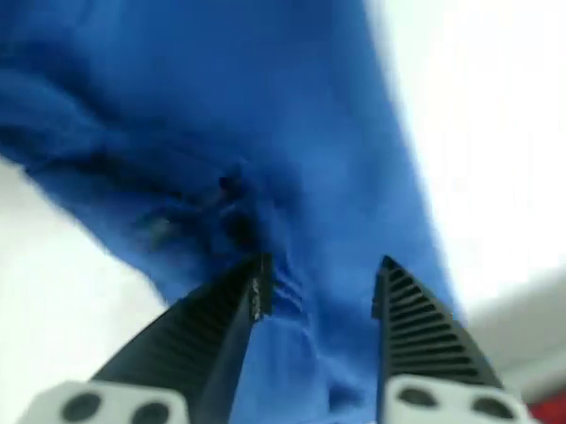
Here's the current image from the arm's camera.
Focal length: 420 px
Question: Is distance camera to the spot at column 244, row 86 smaller than 0.24m?
Answer: yes

Question: Which one is farther, camera-wise: the spot at column 184, row 57 or the spot at column 534, row 376? Use a full sentence.
Answer: From the camera's viewpoint, the farther of the spot at column 184, row 57 and the spot at column 534, row 376 is the spot at column 534, row 376.

Question: What's the length of the vector from the spot at column 184, row 57 to the spot at column 534, row 376? (Unit: meters) A rough figure will do. Use a full sentence.
Answer: As the crow flies, the spot at column 184, row 57 to the spot at column 534, row 376 is 0.19m.

